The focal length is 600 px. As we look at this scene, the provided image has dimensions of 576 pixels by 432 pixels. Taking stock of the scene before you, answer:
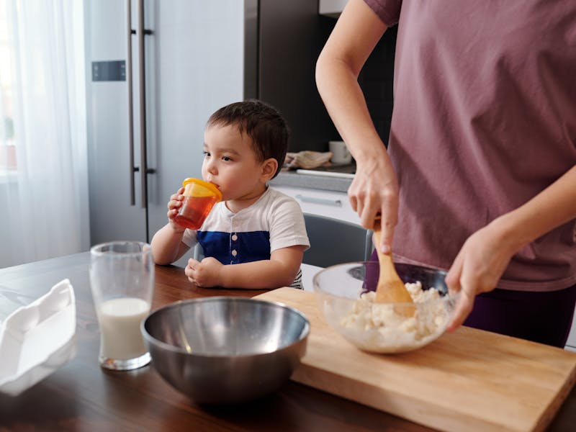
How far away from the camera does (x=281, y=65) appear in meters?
2.77

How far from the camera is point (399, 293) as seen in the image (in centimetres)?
85

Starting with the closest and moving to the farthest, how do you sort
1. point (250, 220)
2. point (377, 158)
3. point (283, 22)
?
point (377, 158) → point (250, 220) → point (283, 22)

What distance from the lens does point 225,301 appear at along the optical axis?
778 mm

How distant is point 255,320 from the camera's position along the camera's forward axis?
768mm

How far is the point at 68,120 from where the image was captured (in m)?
3.04

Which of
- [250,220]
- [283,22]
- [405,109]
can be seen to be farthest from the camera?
[283,22]

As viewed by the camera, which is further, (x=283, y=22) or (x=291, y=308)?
(x=283, y=22)

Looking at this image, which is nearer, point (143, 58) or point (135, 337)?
point (135, 337)

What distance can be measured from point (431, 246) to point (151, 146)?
81.0 inches

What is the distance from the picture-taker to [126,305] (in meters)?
0.76

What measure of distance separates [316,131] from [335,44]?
197cm

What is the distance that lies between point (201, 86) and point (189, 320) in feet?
6.75

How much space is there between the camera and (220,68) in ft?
8.55

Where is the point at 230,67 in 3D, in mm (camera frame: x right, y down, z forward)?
(-248, -643, 2576)

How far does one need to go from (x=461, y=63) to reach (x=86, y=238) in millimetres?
2659

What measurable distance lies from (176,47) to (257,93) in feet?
1.45

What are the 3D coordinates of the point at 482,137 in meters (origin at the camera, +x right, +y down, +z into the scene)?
(0.32, -0.13, 0.99)

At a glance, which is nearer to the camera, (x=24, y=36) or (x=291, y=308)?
(x=291, y=308)

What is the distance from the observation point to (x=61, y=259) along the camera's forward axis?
4.37 feet

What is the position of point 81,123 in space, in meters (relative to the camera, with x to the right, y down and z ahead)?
(-1.10, -0.49, 3.17)

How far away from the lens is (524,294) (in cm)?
103

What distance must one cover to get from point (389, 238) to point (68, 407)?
48 centimetres
